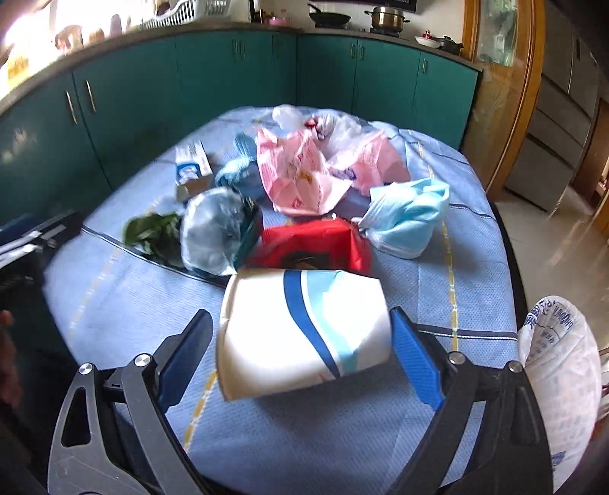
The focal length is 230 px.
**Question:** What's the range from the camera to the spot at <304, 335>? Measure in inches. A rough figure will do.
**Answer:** 4

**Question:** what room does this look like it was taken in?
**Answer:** a kitchen

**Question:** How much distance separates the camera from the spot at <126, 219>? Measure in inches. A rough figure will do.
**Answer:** 9

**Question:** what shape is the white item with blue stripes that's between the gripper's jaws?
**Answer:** roughly cylindrical

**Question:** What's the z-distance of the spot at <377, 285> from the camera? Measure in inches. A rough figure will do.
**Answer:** 5

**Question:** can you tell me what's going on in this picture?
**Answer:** a gripper is around a white item with blue stripes, over a blue-covered surface piled with crumpled plastic bags and wrappers, with green cabinets behind.

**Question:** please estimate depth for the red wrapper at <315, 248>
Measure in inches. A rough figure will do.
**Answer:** 6

